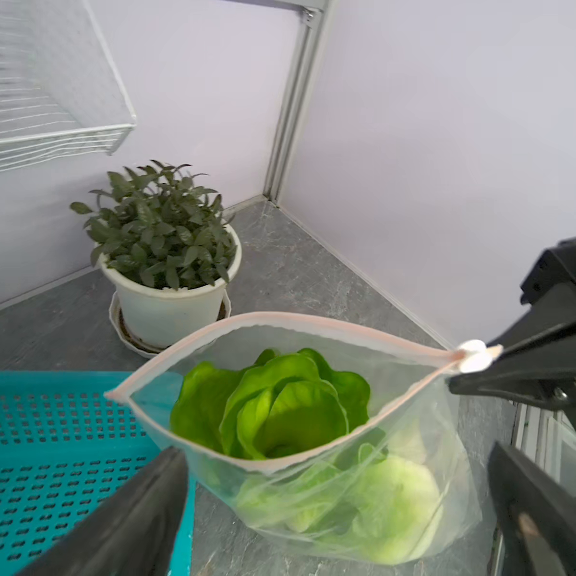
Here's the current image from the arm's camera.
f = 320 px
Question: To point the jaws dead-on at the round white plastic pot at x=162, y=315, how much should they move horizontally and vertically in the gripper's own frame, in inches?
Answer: left by 8.3 inches, then down by 5.0 inches

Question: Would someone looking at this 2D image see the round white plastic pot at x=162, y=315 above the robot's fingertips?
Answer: yes

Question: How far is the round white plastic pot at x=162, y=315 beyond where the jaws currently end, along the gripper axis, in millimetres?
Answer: 283 millimetres

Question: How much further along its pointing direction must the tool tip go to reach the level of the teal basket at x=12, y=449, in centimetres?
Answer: 16.3 centimetres

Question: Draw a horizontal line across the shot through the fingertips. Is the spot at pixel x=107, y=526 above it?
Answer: no

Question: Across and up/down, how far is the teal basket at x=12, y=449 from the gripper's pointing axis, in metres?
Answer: left by 0.329 metres, then down by 0.204 metres

